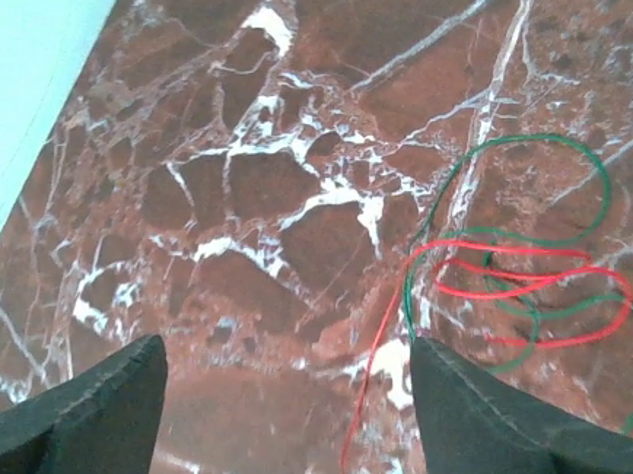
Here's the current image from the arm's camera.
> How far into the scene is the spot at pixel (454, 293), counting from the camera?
0.321 m
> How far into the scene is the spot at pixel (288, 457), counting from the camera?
0.346 m
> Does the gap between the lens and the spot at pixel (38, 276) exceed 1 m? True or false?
false
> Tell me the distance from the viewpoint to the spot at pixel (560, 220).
0.302 m
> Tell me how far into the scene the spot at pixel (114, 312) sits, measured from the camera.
0.469 m
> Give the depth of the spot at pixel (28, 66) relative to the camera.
0.609 m
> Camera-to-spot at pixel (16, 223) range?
0.590 m
